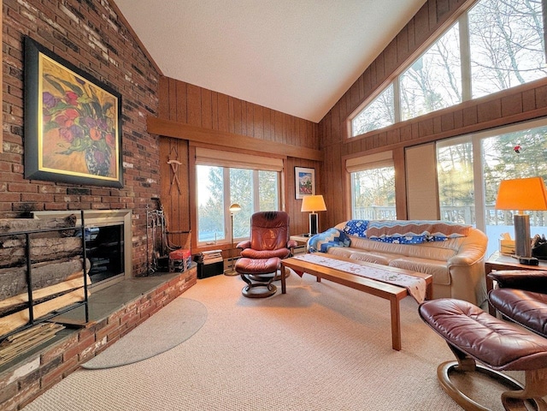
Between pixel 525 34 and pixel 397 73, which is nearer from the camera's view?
pixel 525 34

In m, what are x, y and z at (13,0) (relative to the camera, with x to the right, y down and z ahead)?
(-1.94, -1.53, 1.71)

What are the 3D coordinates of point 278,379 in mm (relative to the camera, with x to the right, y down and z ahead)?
(30, 1114, 1468)

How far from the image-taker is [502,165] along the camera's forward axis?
308 cm

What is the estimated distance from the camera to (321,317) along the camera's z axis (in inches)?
89.4

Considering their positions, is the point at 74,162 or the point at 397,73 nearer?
the point at 74,162

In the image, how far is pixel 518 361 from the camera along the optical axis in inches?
39.6

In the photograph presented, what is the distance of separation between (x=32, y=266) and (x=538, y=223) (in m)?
5.02

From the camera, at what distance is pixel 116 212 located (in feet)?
8.44

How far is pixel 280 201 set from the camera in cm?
491

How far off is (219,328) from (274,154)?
3.42 metres

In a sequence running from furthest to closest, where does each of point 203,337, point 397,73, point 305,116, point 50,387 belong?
point 305,116 → point 397,73 → point 203,337 → point 50,387

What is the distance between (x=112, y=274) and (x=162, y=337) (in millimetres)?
1107

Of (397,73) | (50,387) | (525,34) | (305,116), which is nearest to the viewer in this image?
(50,387)

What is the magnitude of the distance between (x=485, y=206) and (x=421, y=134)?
144 cm

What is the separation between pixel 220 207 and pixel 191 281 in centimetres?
138

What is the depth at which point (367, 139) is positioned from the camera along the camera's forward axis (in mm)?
4590

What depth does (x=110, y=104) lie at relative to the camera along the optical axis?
2.54m

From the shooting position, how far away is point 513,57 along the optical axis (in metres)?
3.02

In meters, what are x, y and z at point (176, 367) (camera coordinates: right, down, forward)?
(-0.68, 1.13, 1.60)

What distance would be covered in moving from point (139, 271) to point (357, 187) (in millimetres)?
4198

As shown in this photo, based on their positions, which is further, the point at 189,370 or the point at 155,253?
the point at 155,253

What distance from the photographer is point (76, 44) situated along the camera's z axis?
220 cm
